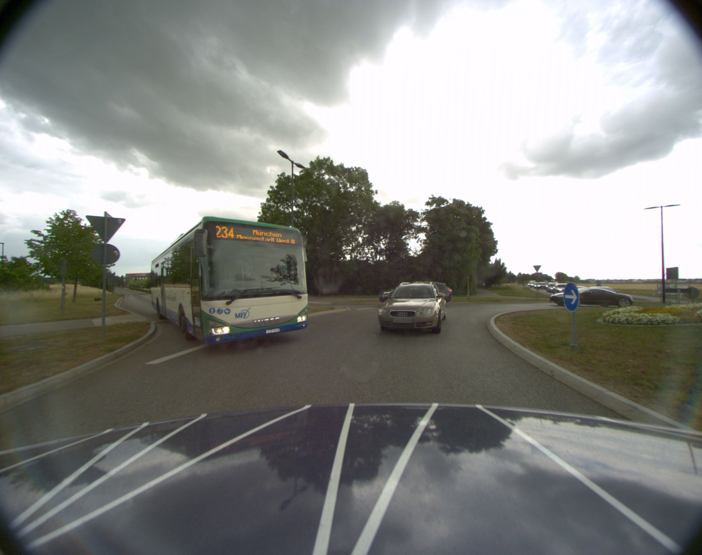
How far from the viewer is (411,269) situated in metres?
29.9

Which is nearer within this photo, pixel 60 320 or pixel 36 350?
pixel 36 350

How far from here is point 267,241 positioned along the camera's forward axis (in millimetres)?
5889

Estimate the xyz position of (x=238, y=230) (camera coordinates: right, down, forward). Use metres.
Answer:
(-2.53, -1.11, 5.50)

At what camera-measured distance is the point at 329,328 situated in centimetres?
878

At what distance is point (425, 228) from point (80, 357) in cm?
3703

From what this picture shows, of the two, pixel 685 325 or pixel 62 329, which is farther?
pixel 62 329

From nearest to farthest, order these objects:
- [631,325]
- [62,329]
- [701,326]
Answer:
[701,326]
[631,325]
[62,329]

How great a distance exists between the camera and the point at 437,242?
92.2 feet

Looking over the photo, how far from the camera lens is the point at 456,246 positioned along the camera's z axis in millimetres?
28489

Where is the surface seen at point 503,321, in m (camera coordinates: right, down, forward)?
(5.48, 1.48, 8.93)

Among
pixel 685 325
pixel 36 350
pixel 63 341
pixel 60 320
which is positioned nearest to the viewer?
pixel 685 325

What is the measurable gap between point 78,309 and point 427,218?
33528mm

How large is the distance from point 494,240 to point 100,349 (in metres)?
49.8

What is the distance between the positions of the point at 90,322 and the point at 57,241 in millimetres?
7574

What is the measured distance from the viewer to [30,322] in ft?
35.4

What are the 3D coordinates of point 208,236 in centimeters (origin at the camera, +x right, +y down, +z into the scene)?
(-297, -90, 508)

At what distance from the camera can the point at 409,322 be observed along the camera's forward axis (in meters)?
6.72

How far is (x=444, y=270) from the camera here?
29939 millimetres

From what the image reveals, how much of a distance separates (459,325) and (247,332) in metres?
6.67

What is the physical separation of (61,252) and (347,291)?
76.7ft

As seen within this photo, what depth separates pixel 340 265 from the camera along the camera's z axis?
104ft

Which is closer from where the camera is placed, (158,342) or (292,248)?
(292,248)
